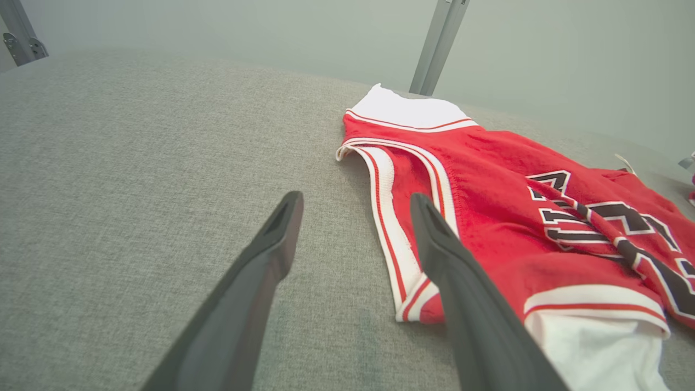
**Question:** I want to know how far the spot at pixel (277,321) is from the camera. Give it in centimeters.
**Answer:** 14.5

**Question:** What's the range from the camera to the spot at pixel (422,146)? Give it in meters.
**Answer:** 0.235

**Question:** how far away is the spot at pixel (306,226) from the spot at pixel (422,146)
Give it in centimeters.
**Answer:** 12.4

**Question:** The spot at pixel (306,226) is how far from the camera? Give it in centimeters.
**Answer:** 18.5

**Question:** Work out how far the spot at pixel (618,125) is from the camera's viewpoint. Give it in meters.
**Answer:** 0.771

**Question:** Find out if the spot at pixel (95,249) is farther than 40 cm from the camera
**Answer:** No

